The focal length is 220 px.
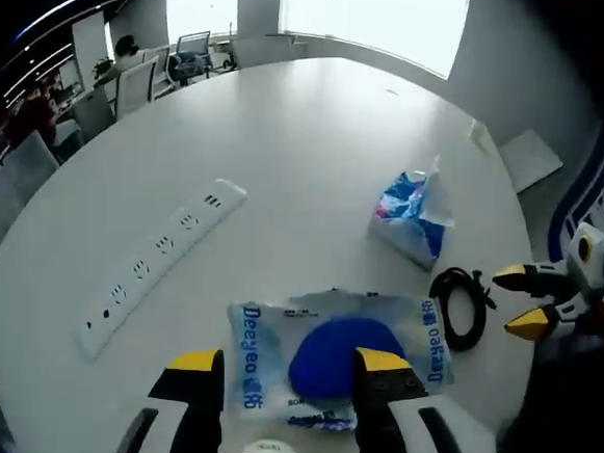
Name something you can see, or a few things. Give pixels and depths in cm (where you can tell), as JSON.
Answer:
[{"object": "blue tissue pack", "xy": [411, 216], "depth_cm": 23.5}, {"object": "black cable coil", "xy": [461, 307]}, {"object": "round white table", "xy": [319, 118], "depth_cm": 41.8}, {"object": "white power strip", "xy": [161, 267], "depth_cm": 21.7}, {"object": "clear packet", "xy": [335, 350]}]

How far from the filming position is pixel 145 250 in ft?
0.75

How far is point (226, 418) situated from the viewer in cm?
13.2

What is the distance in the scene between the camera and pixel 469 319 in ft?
0.64

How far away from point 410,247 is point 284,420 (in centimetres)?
22.7

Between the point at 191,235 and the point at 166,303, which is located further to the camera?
the point at 191,235

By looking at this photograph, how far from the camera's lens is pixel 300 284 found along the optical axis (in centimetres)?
21.6

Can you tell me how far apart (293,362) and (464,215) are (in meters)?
0.33

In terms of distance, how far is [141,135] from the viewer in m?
0.41

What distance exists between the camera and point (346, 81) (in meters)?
0.61

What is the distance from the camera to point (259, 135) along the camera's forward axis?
14.64 inches

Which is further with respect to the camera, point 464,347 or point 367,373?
point 464,347

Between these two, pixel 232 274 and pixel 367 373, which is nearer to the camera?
pixel 367 373

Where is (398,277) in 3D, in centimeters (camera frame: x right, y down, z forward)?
(10.8, 5.5, 22.3)

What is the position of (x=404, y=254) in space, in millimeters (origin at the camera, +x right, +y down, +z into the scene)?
(123, 31, 242)

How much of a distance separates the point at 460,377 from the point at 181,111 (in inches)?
29.66

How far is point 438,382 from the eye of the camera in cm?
14.7

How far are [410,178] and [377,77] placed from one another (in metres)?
0.71
